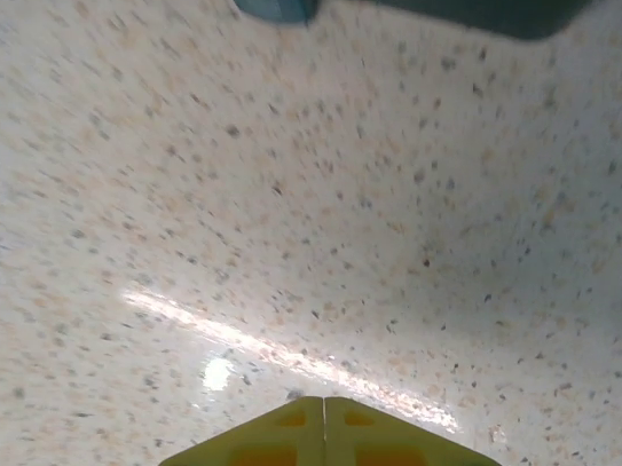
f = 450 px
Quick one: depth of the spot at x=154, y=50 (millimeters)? 153 millimeters.
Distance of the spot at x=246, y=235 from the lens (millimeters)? 154 millimeters.
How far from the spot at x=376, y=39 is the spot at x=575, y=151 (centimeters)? 6.9 centimeters.
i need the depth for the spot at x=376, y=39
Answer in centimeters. 13.9 centimeters.
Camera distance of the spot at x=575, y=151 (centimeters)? 13.2 centimeters.
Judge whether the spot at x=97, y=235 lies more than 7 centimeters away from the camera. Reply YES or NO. YES.
